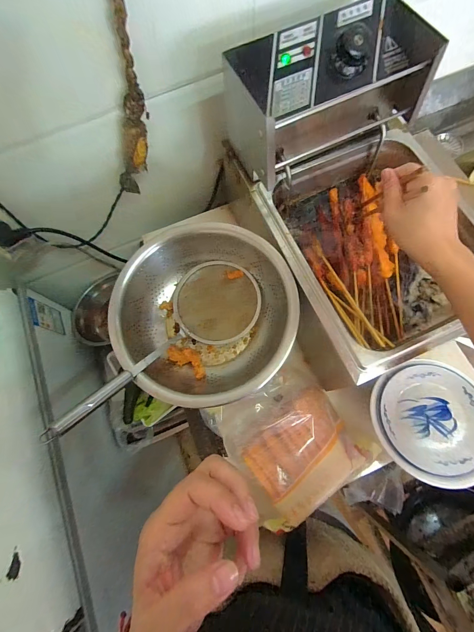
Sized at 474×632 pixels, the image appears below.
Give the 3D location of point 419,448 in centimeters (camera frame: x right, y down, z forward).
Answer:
(25.4, 18.4, 40.8)

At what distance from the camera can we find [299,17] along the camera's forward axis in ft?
1.379

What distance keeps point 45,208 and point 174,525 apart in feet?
1.859

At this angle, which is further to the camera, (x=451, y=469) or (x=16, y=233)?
(x=16, y=233)

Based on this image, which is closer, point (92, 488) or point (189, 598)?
point (189, 598)

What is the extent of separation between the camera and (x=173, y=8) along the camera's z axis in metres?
0.361

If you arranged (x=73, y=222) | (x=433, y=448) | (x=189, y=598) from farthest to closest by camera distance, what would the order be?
1. (x=73, y=222)
2. (x=433, y=448)
3. (x=189, y=598)

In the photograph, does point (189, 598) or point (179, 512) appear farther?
point (179, 512)

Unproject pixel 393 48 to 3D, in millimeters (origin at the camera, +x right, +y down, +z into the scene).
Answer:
(212, -363, 397)

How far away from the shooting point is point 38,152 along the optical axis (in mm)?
457

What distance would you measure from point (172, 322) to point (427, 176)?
0.395m

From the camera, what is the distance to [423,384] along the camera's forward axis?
1.426ft

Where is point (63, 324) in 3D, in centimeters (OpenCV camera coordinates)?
(-41.4, 2.0, 69.7)

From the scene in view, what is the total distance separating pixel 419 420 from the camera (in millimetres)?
423

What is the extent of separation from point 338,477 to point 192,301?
34.3 cm

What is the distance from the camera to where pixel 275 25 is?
41.9cm

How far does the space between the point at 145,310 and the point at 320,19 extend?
458 millimetres

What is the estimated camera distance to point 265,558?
40.3cm

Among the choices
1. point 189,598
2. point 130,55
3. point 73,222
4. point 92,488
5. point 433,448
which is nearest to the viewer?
point 189,598

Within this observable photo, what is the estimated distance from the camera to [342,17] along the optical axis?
1.241 ft

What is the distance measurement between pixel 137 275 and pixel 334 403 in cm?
42.6

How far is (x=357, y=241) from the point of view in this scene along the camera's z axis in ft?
1.599

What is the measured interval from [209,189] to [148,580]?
24.91 inches
